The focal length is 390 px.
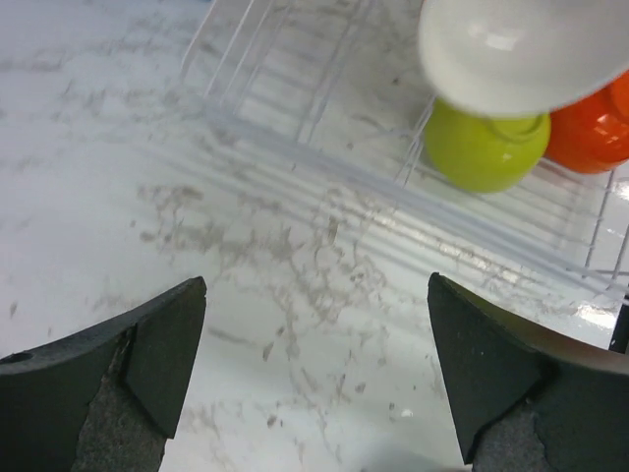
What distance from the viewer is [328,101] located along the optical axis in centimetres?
38.4

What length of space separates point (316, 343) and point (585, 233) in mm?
294

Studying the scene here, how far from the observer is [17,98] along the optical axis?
360 mm

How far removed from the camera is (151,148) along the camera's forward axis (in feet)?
1.20

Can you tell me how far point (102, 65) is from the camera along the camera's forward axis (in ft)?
1.22

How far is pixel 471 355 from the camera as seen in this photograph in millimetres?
107

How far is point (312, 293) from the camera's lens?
1.182ft

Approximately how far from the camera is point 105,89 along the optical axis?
0.37 meters

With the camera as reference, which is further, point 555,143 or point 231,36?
point 231,36

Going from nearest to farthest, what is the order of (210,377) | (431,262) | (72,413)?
(72,413)
(210,377)
(431,262)

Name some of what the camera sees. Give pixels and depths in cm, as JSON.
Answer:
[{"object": "white bowl", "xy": [511, 49], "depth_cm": 22.0}]

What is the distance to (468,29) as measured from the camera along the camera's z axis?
21.3 centimetres

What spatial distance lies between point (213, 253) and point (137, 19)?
24.7 centimetres

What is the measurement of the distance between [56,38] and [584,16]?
1.434 feet

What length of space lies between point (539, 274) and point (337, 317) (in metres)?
0.21

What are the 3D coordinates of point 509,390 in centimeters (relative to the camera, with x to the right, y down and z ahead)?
(4.2, 3.4, 8.5)

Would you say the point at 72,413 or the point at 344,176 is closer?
the point at 72,413

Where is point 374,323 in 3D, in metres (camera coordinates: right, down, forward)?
(0.051, 0.080, 0.362)
